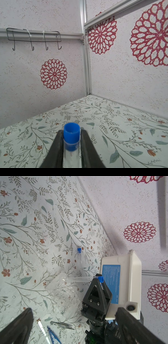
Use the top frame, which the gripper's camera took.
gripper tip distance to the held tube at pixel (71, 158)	2cm.
